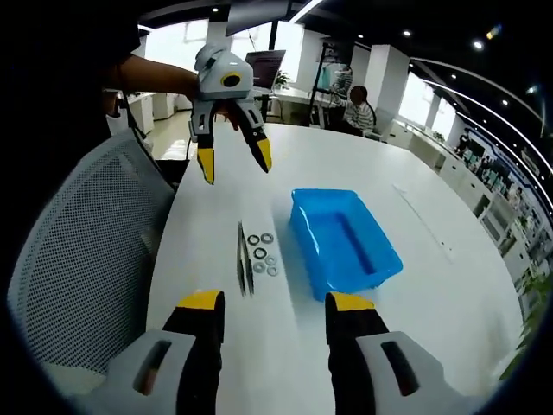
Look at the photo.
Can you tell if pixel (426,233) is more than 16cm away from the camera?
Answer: yes
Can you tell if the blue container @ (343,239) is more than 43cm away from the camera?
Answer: no
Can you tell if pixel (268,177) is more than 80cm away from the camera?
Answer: no
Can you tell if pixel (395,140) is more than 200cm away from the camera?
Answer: yes
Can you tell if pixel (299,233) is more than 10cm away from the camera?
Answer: yes
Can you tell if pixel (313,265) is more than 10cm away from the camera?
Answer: yes
